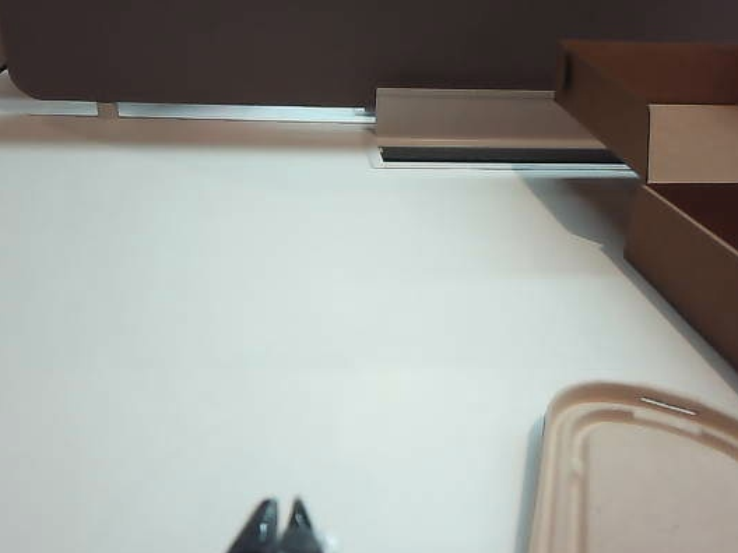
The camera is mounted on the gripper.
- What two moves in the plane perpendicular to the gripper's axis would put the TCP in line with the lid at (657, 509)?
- 14.8 cm right; 15.3 cm down
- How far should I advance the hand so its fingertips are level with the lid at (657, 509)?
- 13.4 cm
